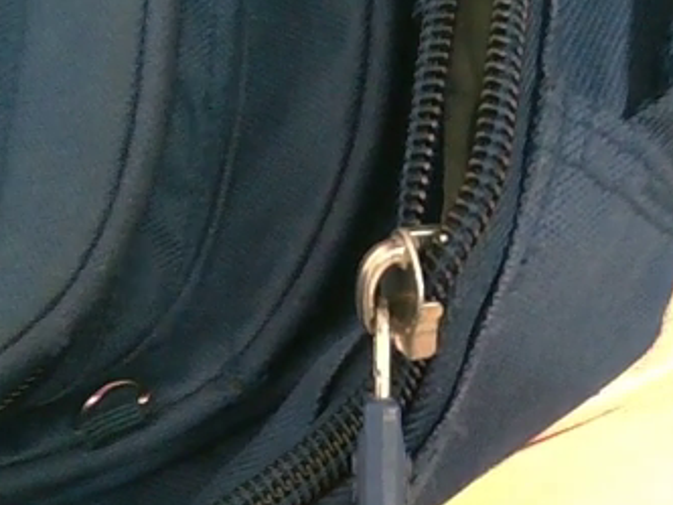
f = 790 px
The range from the camera to the spot at pixel [163, 351] is 143 mm.
From the spot at pixel [613, 408] to the spot at pixel [197, 37] it is 124 mm.
Measured from the camera, the spot at pixel [613, 408] is 183 mm away.
The straight-line distance between the spot at pixel [163, 351] and the spot at pixel [67, 396] is 18 mm.
The depth of the spot at pixel [88, 63] is 133 mm.
